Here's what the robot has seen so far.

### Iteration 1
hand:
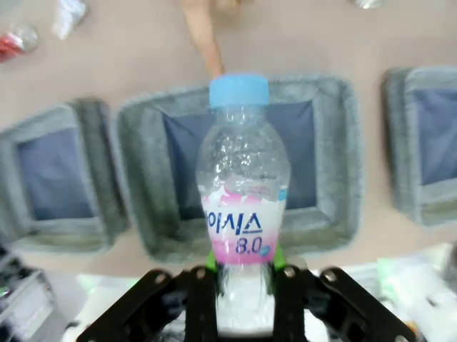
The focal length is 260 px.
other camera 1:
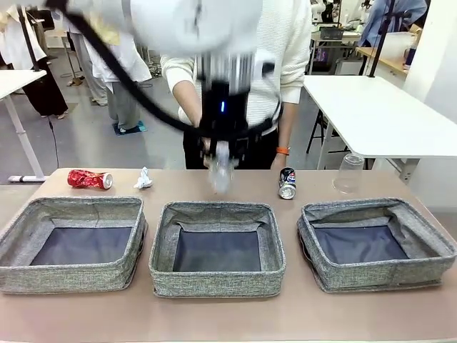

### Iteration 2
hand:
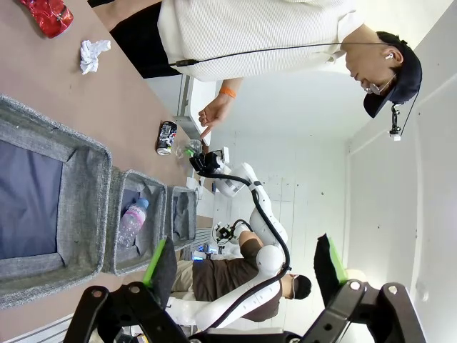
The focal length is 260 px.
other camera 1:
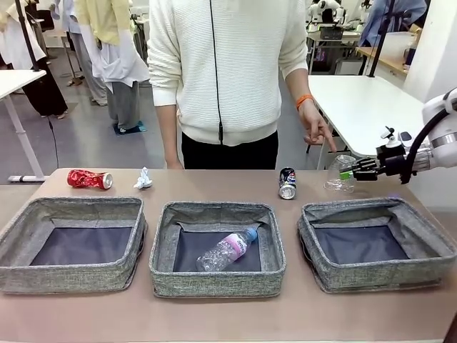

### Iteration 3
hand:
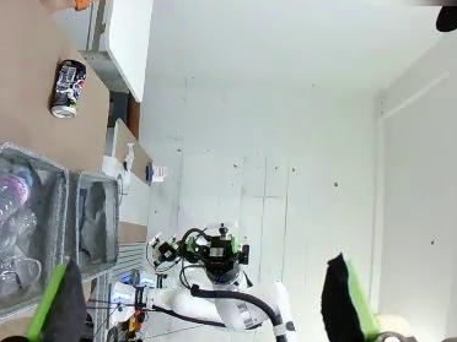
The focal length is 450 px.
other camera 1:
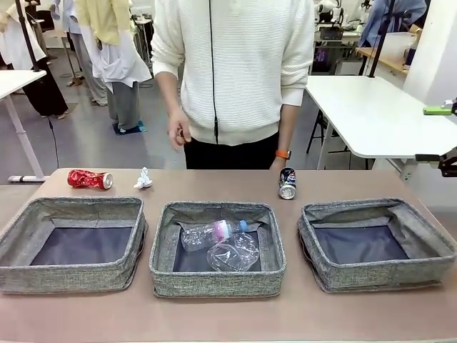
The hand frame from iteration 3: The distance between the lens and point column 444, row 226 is 2.69 m.
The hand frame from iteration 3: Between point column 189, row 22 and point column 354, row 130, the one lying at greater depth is point column 354, row 130.
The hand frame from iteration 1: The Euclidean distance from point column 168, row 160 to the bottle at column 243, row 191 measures 0.27 m.
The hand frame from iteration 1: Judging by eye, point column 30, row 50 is 0.34 m from the camera.
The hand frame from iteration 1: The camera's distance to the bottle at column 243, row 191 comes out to 0.11 m.
